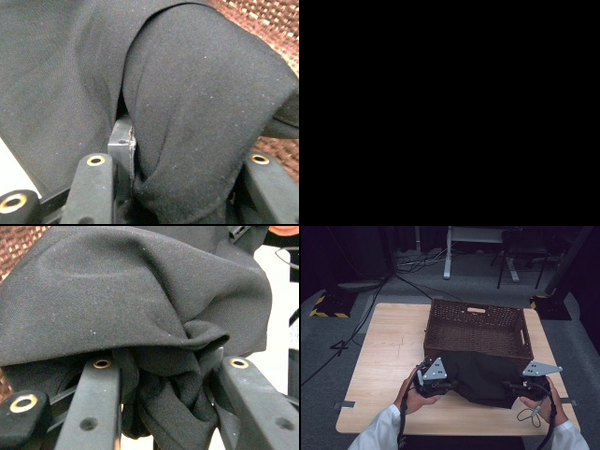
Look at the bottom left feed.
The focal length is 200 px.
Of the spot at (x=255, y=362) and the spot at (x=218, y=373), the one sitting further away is the spot at (x=255, y=362).
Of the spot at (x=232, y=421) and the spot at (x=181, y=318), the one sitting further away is the spot at (x=181, y=318).
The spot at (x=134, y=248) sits 8.8 centimeters from the camera.
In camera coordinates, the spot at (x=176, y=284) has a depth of 9.2 centimeters.
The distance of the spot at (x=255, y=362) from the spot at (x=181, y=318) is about 21.0 centimeters.
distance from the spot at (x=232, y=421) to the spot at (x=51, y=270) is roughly 9.2 centimeters
